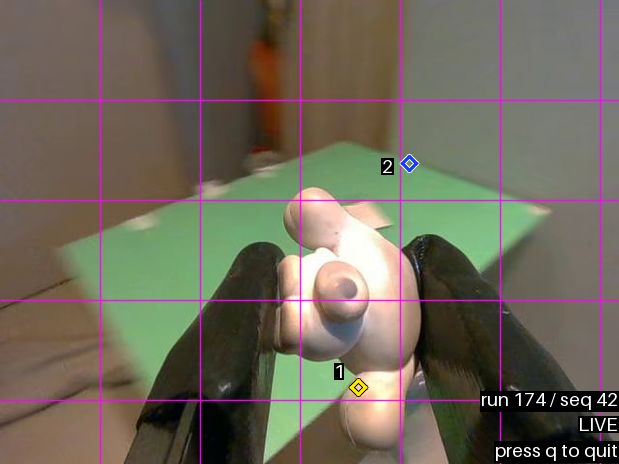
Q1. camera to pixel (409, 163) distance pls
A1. approximately 81.4 cm

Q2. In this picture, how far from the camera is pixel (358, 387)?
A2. approximately 8.2 cm

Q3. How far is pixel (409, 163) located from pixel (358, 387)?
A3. approximately 77.6 cm

